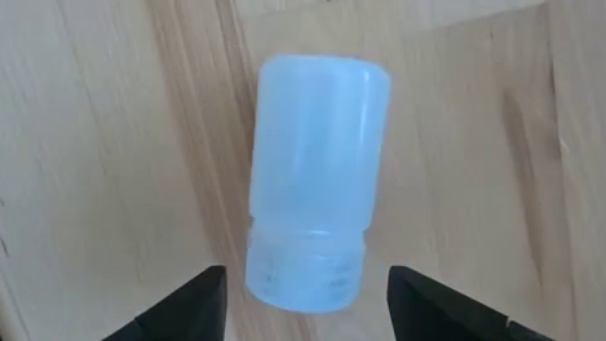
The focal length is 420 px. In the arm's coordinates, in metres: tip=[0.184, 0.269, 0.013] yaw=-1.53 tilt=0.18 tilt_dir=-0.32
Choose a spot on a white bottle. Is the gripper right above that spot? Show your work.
White bottle: pixel (309, 180)
Spot straight below the gripper: (316, 281)
Error right in the image ≈ -0.003 m
Error up in the image ≈ 0.027 m
Image right, in the arm's axes = (cos(yaw), sin(yaw)) = (cos(-1.53), sin(-1.53)) = (0.041, -0.999)
Image up, in the arm's axes = (-sin(yaw), cos(yaw)) = (0.999, 0.041)
Move = error right · image right + error up · image up = -0.003 · (0.041, -0.999) + 0.027 · (0.999, 0.041) = (0.027, 0.004) m
Goal = tip + move = (0.184, 0.269) + (0.027, 0.004) = (0.211, 0.273) m
Length of the move = √(0.027² + 0.004²) = 0.027 m
Lined up (within 0.02 m)? 0.027 ≥ 0.02, so no
